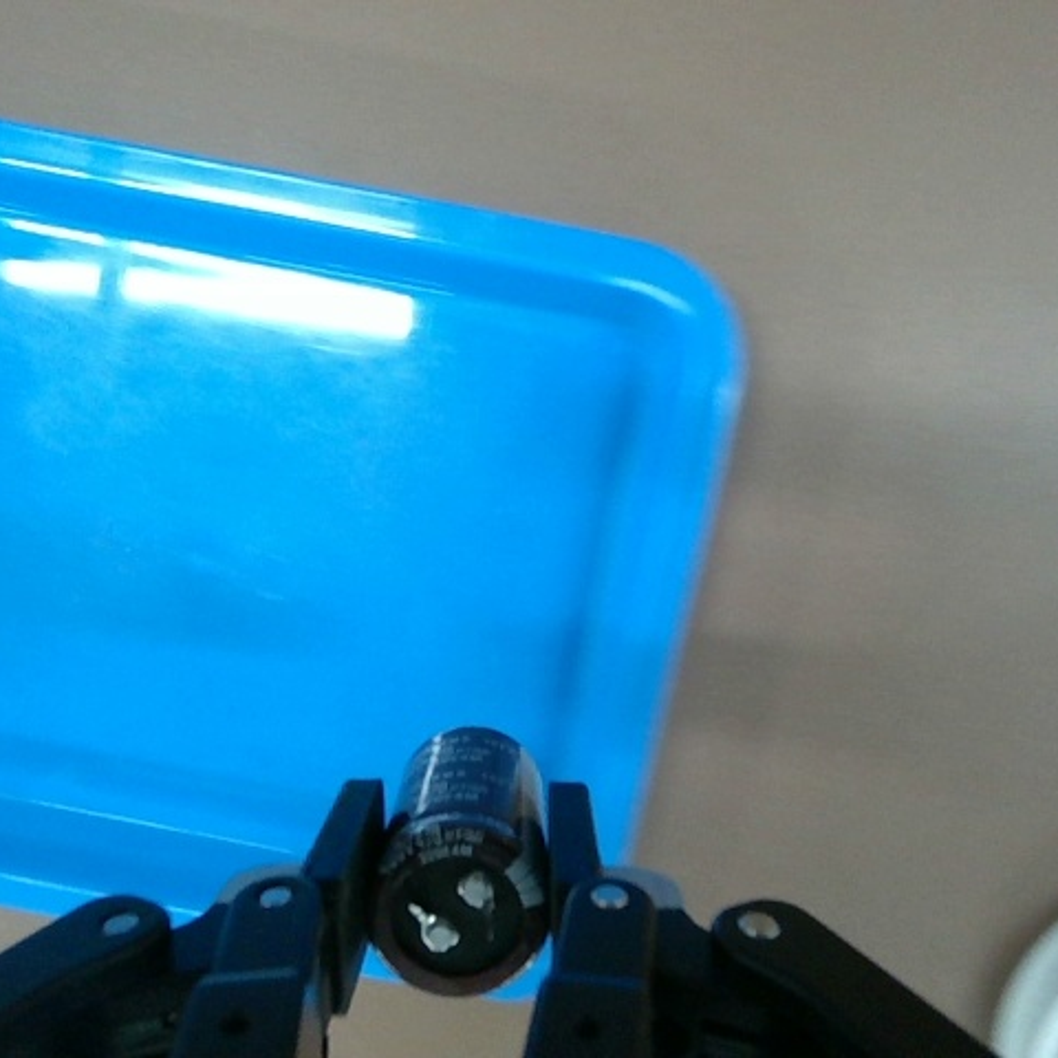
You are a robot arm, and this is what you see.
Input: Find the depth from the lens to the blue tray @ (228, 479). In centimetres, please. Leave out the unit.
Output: 30
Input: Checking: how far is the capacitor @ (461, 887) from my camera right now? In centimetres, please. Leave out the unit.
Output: 13
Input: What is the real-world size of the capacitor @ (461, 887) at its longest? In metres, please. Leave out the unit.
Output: 0.05
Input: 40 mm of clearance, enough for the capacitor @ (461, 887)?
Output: yes
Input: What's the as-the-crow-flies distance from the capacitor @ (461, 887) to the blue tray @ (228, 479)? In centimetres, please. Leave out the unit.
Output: 20
